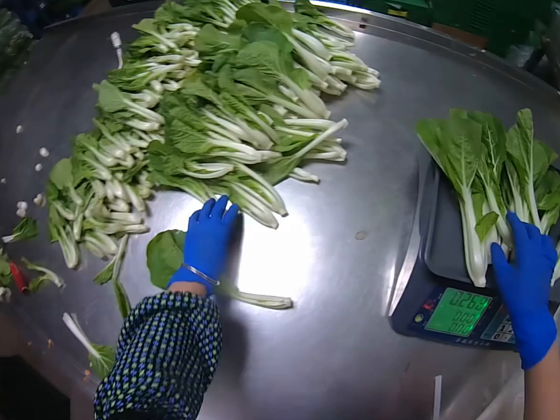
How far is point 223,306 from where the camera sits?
0.497 m

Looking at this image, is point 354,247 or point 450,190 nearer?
point 450,190

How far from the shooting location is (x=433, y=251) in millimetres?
348

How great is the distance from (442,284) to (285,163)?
0.339 meters

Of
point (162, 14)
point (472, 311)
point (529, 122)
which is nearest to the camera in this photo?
point (529, 122)

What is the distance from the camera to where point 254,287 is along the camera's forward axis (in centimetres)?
51.5

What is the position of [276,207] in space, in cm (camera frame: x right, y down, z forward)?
(-0.6, -0.5, 51.1)

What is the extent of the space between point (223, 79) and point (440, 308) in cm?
52.7

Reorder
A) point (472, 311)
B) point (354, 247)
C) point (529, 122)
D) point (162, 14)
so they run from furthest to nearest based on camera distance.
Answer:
point (162, 14), point (354, 247), point (472, 311), point (529, 122)

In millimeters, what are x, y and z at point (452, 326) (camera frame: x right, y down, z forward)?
(277, 187, 383)

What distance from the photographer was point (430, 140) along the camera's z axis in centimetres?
35.4

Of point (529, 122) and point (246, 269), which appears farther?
point (246, 269)

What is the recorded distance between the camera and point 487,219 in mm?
302

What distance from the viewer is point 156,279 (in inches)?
19.31

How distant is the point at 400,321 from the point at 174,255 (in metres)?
0.394

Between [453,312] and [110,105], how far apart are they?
754mm

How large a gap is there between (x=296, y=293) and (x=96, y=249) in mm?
416

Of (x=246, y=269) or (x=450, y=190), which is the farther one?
(x=246, y=269)

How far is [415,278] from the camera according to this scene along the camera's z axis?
0.386m

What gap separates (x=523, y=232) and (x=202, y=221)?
0.458 metres

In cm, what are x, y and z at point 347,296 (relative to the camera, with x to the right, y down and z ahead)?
(11.3, 14.4, 46.6)

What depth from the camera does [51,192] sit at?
0.546 metres

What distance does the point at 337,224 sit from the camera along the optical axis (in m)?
0.507
